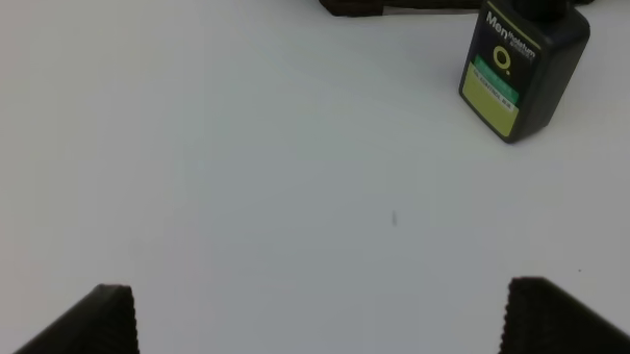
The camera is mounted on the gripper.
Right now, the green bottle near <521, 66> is 30.1 centimeters from the gripper tips.
